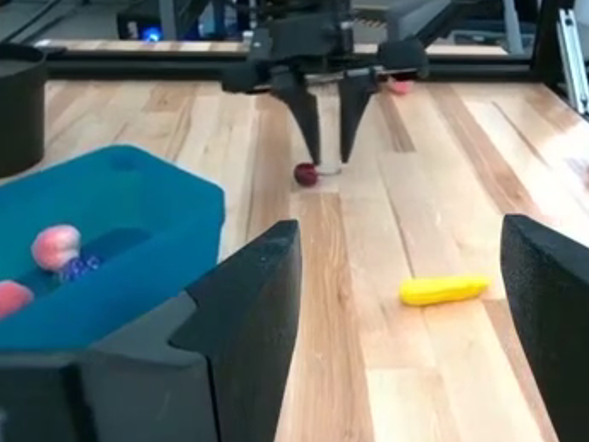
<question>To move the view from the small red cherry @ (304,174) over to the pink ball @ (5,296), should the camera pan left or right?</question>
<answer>left</answer>
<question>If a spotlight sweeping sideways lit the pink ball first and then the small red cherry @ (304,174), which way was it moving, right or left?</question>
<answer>right</answer>
